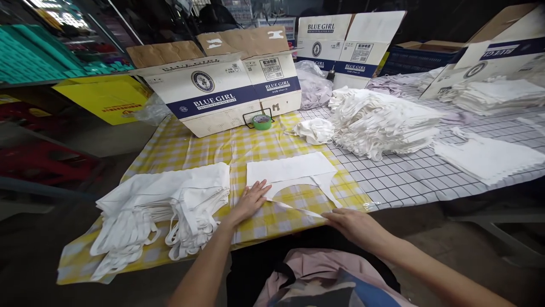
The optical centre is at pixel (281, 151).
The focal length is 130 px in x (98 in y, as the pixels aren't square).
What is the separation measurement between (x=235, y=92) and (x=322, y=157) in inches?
20.95

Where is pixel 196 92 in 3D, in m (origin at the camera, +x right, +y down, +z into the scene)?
(-0.342, -0.314, 0.541)

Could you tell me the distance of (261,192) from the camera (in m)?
0.406

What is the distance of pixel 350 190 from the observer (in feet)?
1.404

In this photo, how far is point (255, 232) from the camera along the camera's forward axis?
34.8 cm

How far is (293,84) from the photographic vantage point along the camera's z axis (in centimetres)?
67.6

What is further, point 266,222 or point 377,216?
point 377,216

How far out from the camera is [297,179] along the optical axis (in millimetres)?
463

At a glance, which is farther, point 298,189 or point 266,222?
point 298,189

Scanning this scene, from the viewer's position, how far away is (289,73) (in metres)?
0.643

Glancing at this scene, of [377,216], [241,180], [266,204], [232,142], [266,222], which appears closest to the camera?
[266,222]

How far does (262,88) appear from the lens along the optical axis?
630 millimetres

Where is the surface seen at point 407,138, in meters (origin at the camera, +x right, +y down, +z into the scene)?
(0.404, -0.052, 0.431)

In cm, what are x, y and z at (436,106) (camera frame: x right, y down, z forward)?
(91.5, -35.0, 79.5)

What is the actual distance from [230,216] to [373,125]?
21.53 inches

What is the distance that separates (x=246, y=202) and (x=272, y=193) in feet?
0.319

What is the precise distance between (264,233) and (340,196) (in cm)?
25.5

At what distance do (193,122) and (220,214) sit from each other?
1.645 feet

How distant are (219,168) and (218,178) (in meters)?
0.051

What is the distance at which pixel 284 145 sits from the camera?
1.966 feet

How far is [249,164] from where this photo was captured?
51.7cm

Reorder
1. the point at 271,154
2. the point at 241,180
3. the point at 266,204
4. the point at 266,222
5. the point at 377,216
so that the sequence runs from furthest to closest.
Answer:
the point at 377,216 > the point at 271,154 > the point at 241,180 > the point at 266,204 > the point at 266,222

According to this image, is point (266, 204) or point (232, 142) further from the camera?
point (232, 142)
